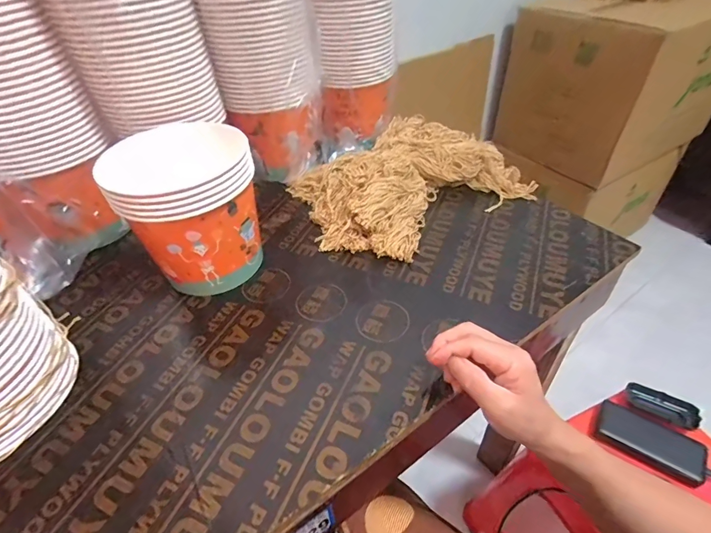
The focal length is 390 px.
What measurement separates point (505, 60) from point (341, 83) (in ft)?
2.714

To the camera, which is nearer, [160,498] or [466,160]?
[160,498]

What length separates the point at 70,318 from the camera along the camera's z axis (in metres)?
0.483

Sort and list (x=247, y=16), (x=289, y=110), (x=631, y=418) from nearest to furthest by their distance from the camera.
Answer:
(x=247, y=16) < (x=289, y=110) < (x=631, y=418)

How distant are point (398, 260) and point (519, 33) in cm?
93.0

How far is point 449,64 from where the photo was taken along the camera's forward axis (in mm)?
1355

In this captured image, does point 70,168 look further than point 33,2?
Yes

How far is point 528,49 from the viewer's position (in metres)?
1.128

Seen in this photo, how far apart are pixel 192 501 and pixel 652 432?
2.327ft

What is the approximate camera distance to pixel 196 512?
322mm

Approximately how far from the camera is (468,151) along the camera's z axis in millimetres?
638

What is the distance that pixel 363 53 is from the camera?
0.615 m

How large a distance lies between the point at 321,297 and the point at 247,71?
343mm

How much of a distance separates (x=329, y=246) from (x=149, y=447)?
0.316 meters

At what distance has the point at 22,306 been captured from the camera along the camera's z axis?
38.2 centimetres

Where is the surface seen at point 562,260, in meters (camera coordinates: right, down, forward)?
(0.277, -0.008, 0.512)

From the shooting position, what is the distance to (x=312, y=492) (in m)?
0.327

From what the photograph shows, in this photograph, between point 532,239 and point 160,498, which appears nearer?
point 160,498

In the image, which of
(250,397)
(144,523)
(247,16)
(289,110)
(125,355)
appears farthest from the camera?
(289,110)

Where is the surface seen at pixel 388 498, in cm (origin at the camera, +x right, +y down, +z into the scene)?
(4.4, 30.7, 51.3)

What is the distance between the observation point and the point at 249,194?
0.475 m

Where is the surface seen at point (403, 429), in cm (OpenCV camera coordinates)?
(4.5, 15.3, 36.4)

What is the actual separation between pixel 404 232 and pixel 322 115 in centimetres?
29.3
